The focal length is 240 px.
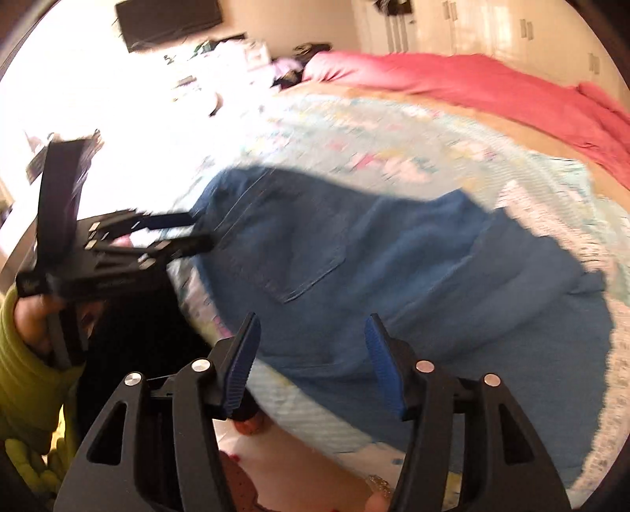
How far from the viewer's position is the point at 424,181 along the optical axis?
0.27 metres

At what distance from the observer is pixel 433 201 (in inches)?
8.88

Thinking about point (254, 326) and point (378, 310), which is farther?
point (378, 310)

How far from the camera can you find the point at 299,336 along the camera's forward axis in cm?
16.7

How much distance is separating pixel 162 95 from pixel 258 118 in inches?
43.22

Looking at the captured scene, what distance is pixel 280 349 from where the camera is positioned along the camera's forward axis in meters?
0.17

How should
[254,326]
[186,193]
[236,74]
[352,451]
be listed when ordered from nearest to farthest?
[254,326], [352,451], [186,193], [236,74]

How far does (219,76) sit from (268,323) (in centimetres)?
162.0

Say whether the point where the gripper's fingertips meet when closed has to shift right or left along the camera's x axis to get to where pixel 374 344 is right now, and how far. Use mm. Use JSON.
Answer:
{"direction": "right", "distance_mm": 26}

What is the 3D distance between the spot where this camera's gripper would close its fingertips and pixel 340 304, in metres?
0.05

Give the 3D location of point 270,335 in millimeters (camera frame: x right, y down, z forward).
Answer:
(-31, 57, 172)

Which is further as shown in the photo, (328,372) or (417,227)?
(417,227)

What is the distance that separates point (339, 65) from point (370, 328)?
3.080 feet

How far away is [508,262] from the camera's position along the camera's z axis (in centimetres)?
16.5

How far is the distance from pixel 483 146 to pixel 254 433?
78.9 cm

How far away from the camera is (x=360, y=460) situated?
0.12m

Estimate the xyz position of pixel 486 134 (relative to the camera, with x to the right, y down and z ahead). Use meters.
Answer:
(0.340, -0.244, 0.337)

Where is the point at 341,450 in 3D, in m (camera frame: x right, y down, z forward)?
(0.020, 0.136, 0.131)

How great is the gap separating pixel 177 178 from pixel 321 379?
0.44 meters

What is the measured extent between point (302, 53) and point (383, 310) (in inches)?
98.81

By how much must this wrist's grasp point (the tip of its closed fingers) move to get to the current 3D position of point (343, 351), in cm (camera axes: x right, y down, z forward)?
(2.0, 2.6, 2.6)

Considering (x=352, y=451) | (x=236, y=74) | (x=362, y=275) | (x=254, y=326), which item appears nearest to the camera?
(x=254, y=326)

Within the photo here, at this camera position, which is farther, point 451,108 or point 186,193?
point 451,108

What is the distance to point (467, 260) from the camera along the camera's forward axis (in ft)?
0.56

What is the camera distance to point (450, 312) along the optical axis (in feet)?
0.50

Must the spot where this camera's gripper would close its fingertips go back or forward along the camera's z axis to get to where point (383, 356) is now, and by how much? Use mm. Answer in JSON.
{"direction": "back", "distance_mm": 43}

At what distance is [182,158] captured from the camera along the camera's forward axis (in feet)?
1.56
